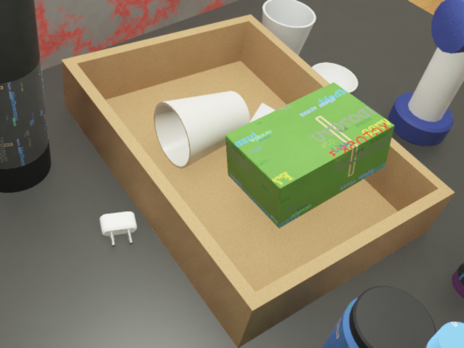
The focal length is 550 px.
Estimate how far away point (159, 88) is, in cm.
78.6
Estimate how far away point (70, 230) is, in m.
0.600
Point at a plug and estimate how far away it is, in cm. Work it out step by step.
Position in the image: (118, 225)
Edges: (101, 231), (136, 226)
Size in the image = √((136 − 101)² + (231 − 226)²) = 35 px
True size ≈ 3.8 cm
Distance from the camera = focal length × true size / size in the image = 550 × 3.8 / 35 = 59.7 cm
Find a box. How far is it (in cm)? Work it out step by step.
Position in the image: (307, 152)
Edges: (240, 188), (373, 110)
Size in the image = √((373 − 240)² + (188 − 110)²) = 154 px
True size ≈ 17.4 cm
Distance from the camera = focal length × true size / size in the image = 550 × 17.4 / 154 = 62.1 cm
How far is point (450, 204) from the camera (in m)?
0.728
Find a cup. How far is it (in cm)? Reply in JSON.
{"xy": [199, 125], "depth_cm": 63.8}
